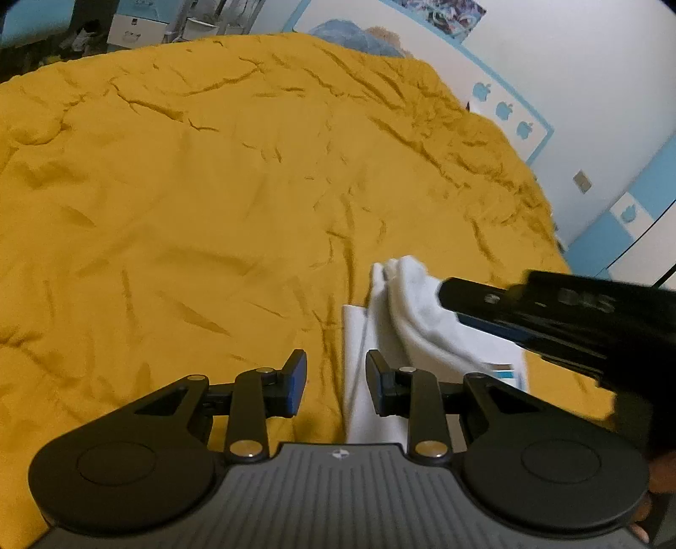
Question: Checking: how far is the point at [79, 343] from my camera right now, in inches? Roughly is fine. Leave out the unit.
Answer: 6

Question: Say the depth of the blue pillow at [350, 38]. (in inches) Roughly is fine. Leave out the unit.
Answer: 38

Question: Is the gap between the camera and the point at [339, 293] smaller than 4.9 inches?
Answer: no

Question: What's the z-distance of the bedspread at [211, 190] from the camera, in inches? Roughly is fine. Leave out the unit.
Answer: 11

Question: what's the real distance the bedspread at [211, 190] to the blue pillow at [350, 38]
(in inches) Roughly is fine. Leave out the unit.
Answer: 44

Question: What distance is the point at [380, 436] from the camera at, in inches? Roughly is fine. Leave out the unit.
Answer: 8

